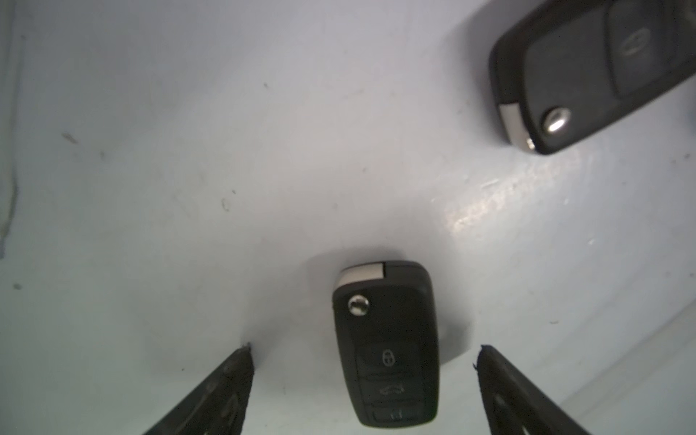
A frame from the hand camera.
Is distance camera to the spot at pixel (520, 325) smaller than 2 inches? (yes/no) no
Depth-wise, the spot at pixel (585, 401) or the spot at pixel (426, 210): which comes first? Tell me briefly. the spot at pixel (426, 210)
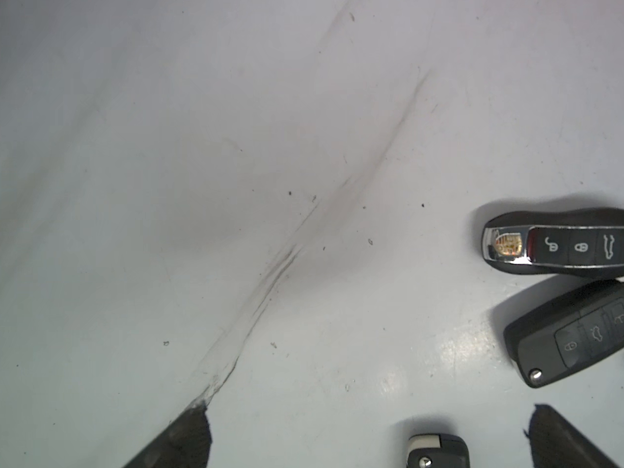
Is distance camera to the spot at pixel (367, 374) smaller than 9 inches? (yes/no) yes
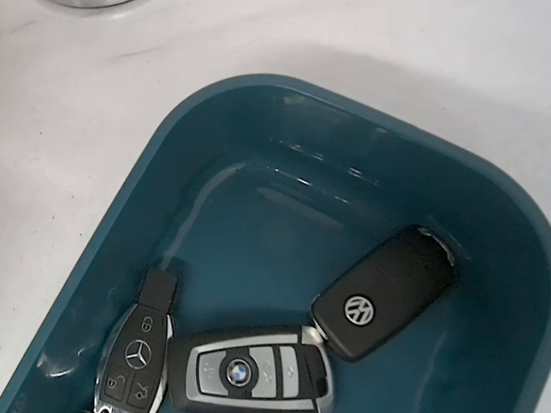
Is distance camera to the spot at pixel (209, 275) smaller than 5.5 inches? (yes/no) no
